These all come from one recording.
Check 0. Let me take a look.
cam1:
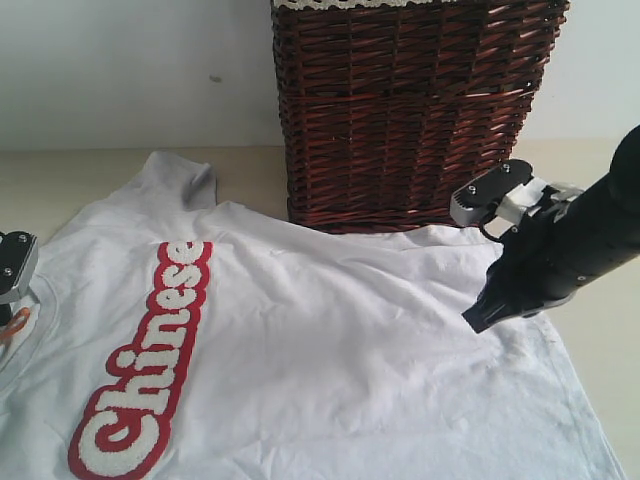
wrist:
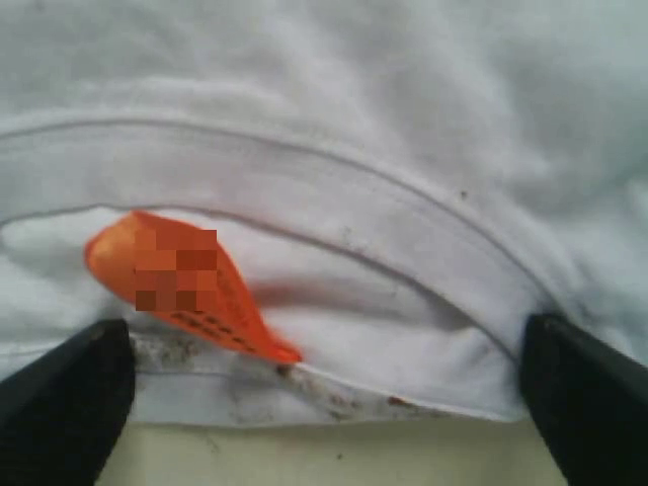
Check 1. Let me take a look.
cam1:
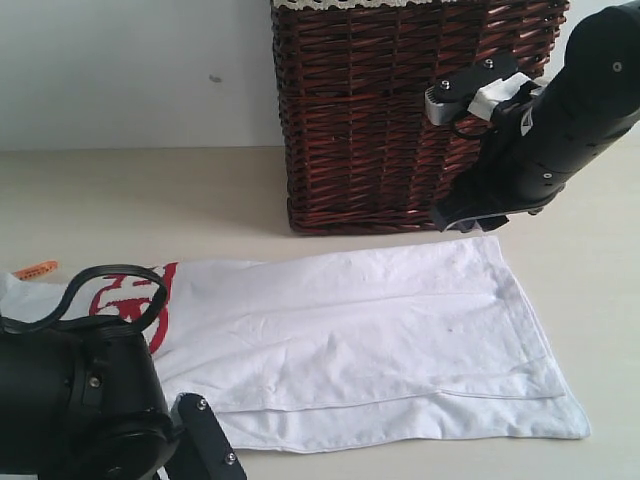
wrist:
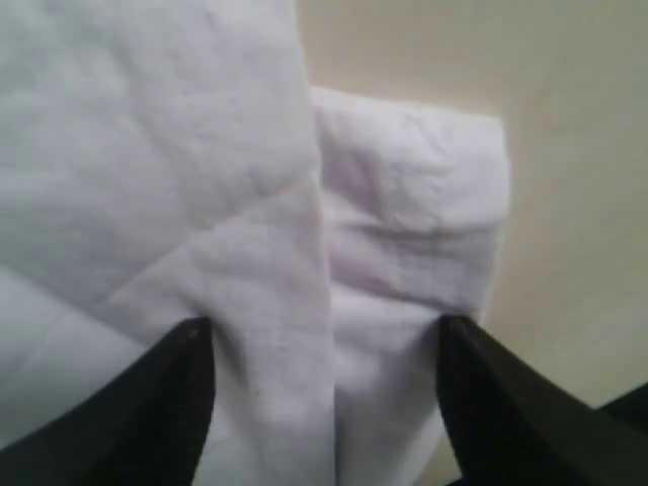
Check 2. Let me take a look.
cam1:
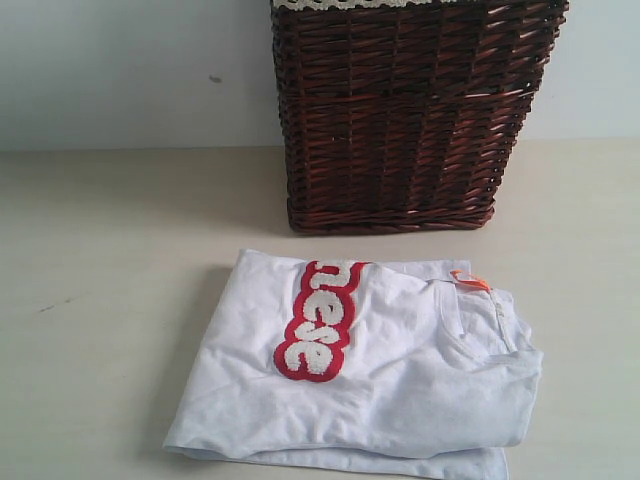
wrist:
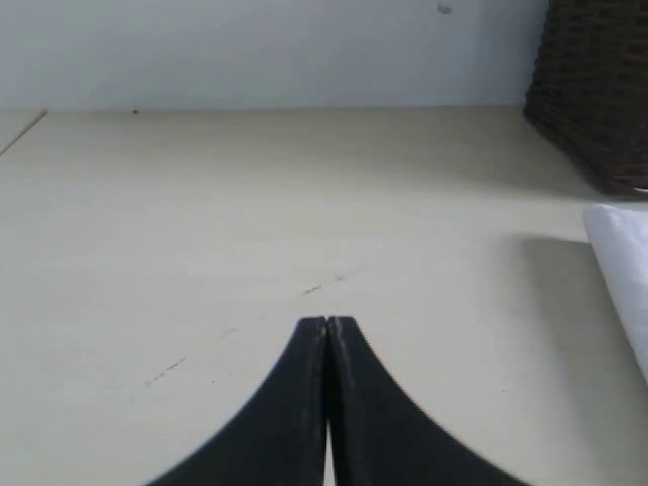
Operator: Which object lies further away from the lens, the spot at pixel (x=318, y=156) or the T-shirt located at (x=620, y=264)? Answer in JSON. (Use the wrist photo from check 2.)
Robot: {"estimate": "spot at pixel (x=318, y=156)"}
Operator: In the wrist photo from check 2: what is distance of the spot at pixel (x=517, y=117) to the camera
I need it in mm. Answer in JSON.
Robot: {"estimate_mm": 642}
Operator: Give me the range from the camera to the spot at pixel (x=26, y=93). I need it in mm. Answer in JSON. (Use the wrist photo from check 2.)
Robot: {"estimate_mm": 642}
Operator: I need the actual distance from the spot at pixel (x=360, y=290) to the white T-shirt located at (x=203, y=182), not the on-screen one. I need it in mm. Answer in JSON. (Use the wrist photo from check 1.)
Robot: {"estimate_mm": 43}
